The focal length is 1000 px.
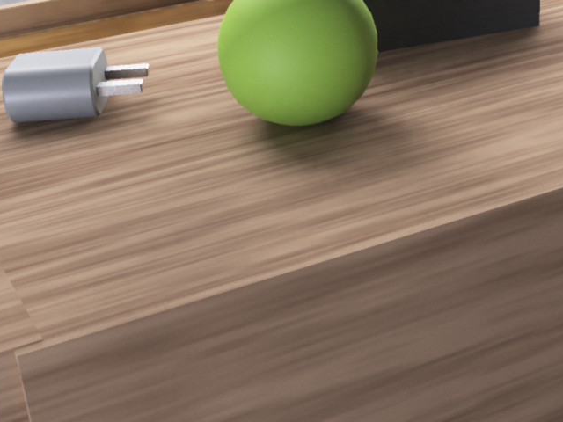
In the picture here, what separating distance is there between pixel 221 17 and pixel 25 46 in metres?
0.209

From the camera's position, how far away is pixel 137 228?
12.27 inches

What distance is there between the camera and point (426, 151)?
1.150ft

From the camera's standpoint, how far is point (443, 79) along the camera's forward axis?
42.2cm

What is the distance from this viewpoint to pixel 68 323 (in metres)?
0.262

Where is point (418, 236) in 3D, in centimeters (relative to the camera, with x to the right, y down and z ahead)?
(4.0, 0.8, 29.5)

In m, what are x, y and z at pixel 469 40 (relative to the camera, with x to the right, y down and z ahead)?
(0.088, -0.080, 0.471)

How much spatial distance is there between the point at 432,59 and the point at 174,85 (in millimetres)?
116

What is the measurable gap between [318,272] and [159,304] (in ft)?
0.151

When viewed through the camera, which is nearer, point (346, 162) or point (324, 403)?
point (324, 403)

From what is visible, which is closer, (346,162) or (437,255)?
(437,255)

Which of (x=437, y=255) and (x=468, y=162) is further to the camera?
(x=468, y=162)

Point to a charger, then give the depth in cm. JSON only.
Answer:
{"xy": [65, 84], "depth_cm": 39.9}

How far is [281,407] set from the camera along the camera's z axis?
0.294 m

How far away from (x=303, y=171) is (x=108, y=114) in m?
0.109

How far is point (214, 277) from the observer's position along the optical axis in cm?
27.9

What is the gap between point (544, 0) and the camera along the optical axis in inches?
20.84

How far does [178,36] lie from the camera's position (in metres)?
0.520
